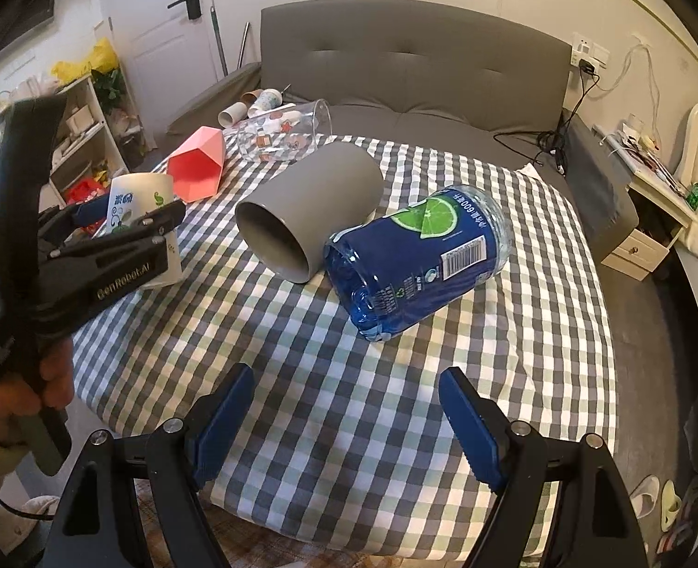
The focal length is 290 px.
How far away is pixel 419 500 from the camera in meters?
0.120

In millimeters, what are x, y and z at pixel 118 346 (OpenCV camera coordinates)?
(-192, 50, 176)

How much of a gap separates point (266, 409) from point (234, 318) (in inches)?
2.79

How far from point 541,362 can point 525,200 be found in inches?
7.56

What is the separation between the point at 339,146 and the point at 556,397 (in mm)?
242

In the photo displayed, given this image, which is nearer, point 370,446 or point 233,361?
point 370,446

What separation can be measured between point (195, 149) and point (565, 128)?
3.498 ft

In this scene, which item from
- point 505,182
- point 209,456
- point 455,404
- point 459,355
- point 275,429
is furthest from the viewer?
point 505,182

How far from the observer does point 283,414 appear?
0.502ft

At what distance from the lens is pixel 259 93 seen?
89.0 cm

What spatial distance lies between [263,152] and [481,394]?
0.994 feet

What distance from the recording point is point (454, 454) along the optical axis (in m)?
0.134

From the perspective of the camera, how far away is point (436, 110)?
0.842 m

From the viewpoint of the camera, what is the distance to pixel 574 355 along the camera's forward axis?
16.4 cm

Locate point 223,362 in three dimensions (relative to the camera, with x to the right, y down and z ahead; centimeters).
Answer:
(-8.3, 5.1, 17.2)

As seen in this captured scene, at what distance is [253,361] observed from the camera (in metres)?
0.173

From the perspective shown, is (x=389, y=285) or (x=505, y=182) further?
(x=505, y=182)

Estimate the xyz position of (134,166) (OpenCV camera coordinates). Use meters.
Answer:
(-1.449, -0.804, 1.413)

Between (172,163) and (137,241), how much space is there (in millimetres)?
161

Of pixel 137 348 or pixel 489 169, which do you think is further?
pixel 489 169

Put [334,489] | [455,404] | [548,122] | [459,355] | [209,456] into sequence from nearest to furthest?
[209,456] → [455,404] → [334,489] → [459,355] → [548,122]

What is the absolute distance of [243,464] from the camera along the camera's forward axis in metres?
0.134

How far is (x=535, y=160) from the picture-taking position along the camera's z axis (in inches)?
27.52
